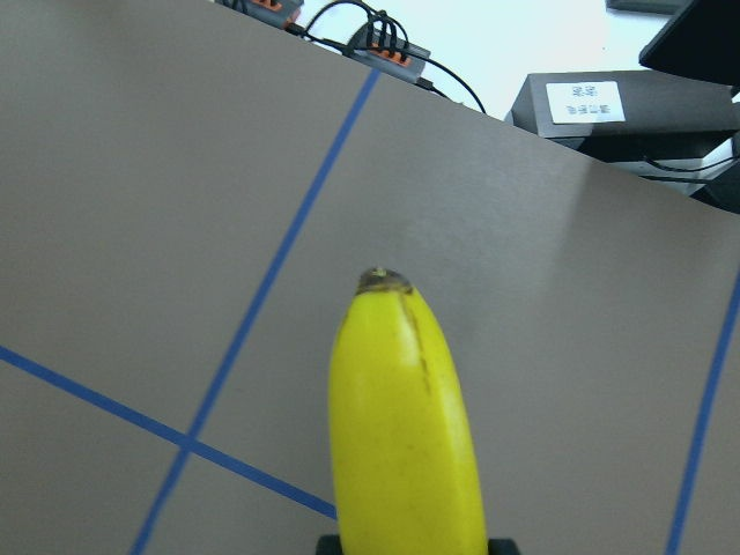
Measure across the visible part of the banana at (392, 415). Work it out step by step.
Physical size ≈ 3.6 cm
Opposite edges: (329, 423), (464, 407)
Size in pixels = √((464 − 329)² + (423 − 407)²) = 136 px
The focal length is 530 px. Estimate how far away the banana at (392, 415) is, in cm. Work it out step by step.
Depth = focal length × physical size ÷ size in pixels = 530 × 3.6 ÷ 136 = 14.0 cm
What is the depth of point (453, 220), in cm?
50.8
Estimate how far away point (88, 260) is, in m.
0.49
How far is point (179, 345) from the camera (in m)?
0.47
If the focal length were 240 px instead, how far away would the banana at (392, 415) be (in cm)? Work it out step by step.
Depth = focal length × physical size ÷ size in pixels = 240 × 3.6 ÷ 136 = 6.4 cm
